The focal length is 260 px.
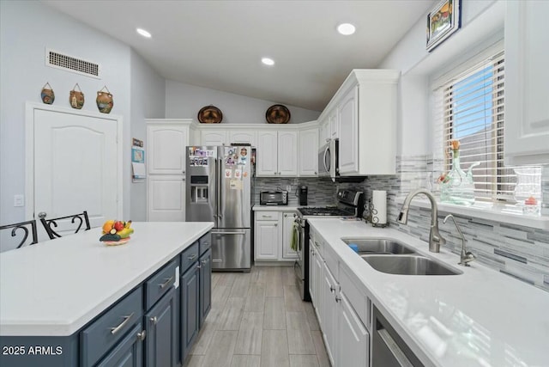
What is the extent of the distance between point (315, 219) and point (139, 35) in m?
3.00

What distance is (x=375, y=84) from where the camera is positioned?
2.13 metres

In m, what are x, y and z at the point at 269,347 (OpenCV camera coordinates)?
(-0.04, 1.30, 2.05)

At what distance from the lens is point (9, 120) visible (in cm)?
259

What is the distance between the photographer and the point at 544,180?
101cm

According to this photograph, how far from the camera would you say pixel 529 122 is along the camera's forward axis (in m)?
0.69

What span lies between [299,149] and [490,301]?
11.6 ft

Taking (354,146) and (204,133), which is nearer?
(354,146)

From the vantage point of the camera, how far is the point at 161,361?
135cm

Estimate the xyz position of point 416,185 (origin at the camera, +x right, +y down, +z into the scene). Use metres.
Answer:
(1.13, 0.01, 2.06)

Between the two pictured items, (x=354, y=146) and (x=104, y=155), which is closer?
(x=354, y=146)

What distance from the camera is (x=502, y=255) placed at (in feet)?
3.72

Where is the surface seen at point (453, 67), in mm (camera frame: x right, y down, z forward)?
(1189, -770, 1724)

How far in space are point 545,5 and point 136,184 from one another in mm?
3988

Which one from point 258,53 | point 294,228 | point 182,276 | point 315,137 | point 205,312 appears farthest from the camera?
point 315,137

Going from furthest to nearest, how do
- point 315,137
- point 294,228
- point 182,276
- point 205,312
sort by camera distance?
point 315,137 > point 294,228 > point 205,312 > point 182,276

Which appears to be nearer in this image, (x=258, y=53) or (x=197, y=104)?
(x=258, y=53)

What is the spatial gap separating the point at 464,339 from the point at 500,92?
134 cm

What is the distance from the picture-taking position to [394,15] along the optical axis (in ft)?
6.02

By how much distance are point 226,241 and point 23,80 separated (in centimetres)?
291

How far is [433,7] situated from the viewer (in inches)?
63.9

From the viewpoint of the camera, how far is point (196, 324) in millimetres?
1961

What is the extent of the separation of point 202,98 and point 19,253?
3.78 m
